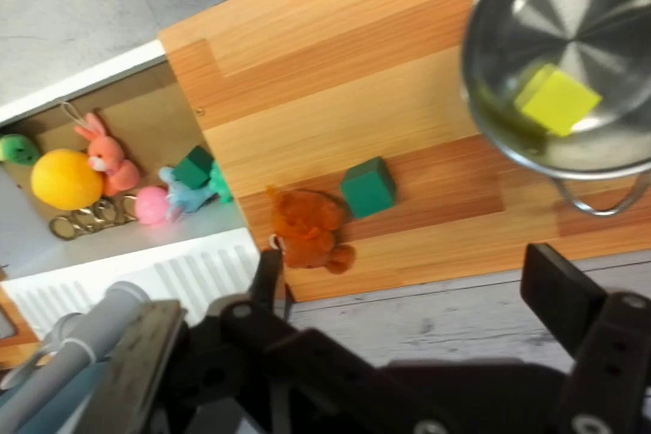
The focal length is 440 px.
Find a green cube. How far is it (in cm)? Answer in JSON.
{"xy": [369, 186], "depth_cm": 29.6}
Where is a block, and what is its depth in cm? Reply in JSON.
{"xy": [557, 100], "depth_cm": 24.2}
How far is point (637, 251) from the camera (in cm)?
29.9
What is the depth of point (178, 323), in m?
0.106
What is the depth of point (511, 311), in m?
0.291
